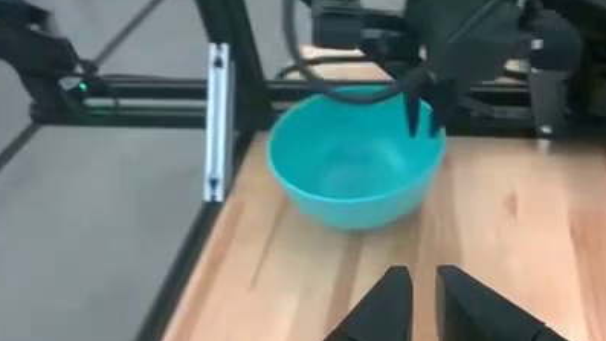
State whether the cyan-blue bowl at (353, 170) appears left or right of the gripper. left
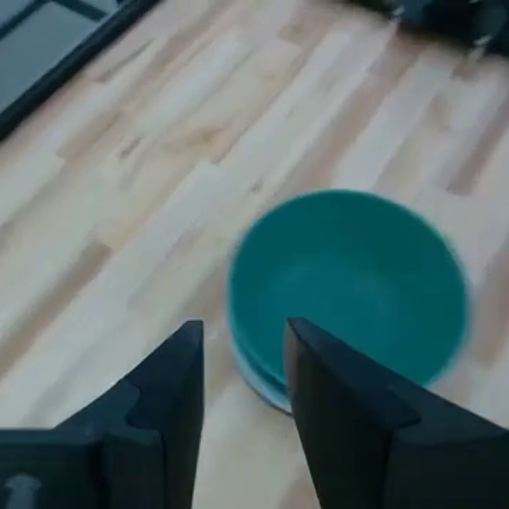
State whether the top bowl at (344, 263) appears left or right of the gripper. right
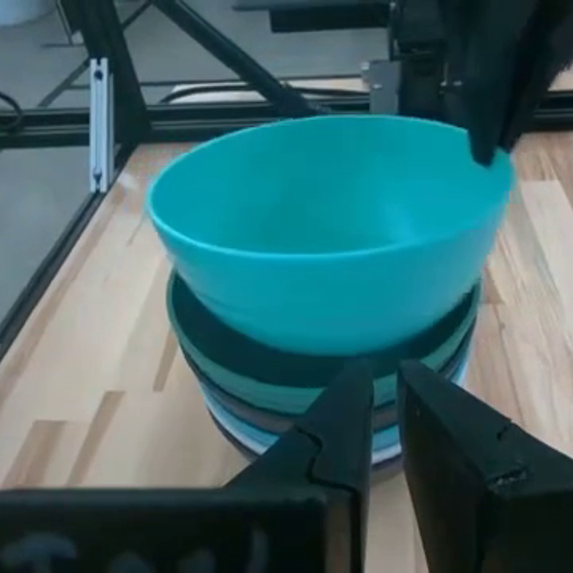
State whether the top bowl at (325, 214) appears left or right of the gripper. left
